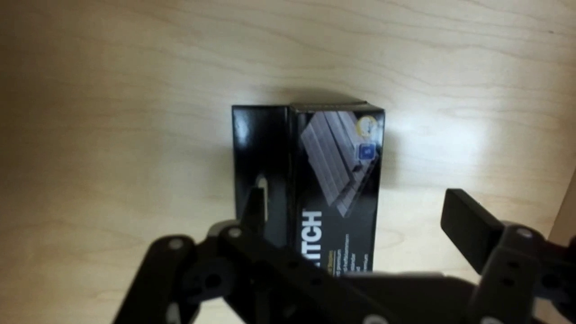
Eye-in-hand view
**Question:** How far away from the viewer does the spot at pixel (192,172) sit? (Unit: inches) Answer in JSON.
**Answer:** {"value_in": 7.1}

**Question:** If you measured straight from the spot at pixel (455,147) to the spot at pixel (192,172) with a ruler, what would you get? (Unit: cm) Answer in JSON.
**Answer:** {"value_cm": 14.9}

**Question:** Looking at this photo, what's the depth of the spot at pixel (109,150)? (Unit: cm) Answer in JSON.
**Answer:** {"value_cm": 17.4}

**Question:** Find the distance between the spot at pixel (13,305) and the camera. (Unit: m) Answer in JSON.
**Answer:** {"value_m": 0.194}

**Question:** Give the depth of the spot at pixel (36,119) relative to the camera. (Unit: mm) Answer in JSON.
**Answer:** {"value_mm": 166}

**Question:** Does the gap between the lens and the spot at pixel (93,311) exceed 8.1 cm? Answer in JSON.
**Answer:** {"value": true}

